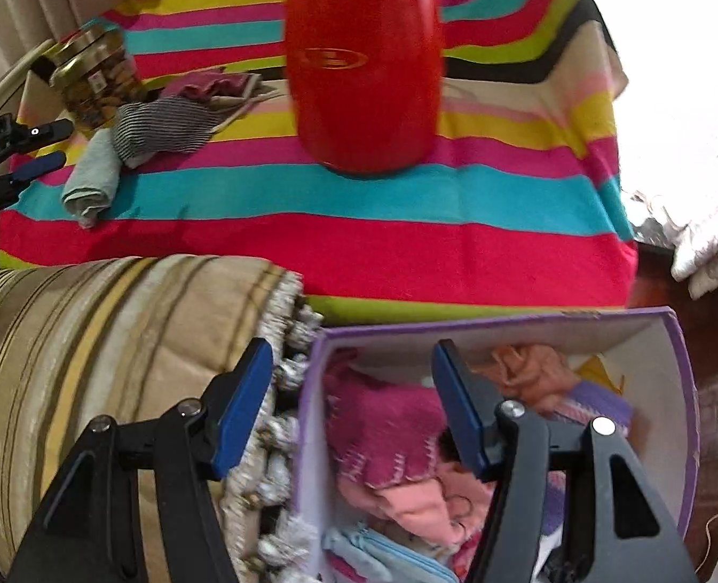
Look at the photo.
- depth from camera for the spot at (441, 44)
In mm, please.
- About 194mm from the camera.
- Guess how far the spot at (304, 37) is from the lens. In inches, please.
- The spot at (304, 37) sits about 6.7in away.
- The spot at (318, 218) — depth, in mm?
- About 255mm from the camera.
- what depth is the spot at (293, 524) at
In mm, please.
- 145mm from the camera.
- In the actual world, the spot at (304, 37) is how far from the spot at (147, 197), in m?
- Approximately 0.229m.
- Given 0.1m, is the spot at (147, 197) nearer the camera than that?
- no
